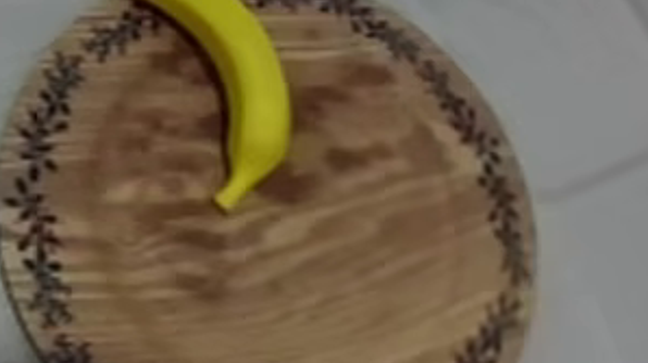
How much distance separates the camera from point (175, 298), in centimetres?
The camera is 41 centimetres from point (175, 298).
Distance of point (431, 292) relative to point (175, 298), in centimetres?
approx 14 centimetres
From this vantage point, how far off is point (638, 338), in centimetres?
Looks like 51 centimetres.
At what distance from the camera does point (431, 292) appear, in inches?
Roughly 18 inches.
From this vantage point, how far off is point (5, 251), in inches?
Approximately 15 inches.
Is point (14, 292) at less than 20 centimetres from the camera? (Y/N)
N
